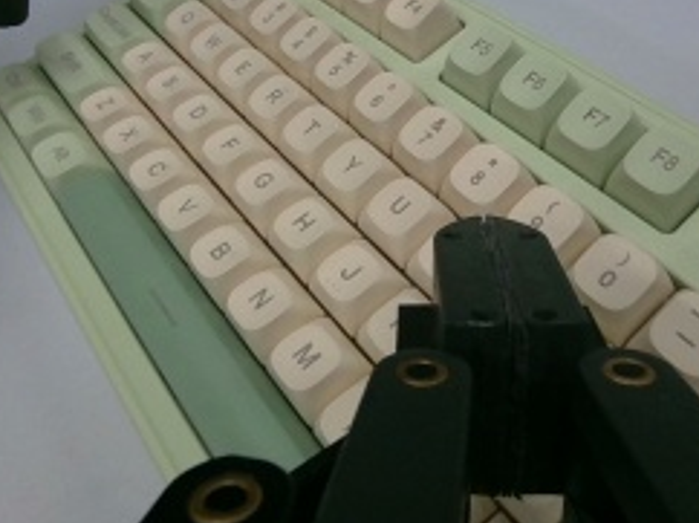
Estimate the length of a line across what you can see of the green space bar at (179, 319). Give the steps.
Actual size ≈ 1.8 cm
Endpoints: (144, 345), (209, 297)
Size in the image = √((209 - 144)² + (345 - 297)²) = 81 px
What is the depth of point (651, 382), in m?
0.069
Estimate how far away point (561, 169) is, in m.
0.149
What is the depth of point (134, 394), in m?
0.141
